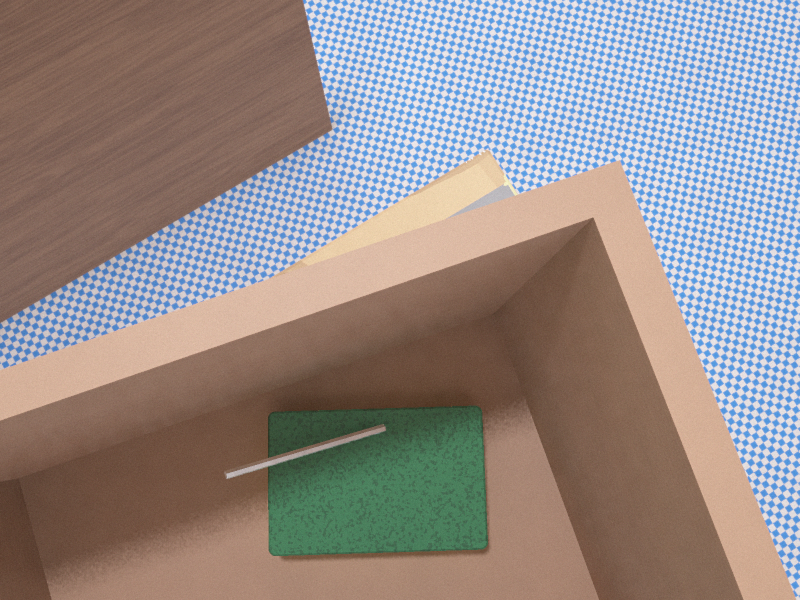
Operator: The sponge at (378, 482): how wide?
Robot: 2.8 inches
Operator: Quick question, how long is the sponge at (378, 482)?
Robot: 4.3 inches
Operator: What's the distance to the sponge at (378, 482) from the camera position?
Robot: 15.2 inches
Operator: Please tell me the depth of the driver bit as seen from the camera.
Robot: 14.5 inches
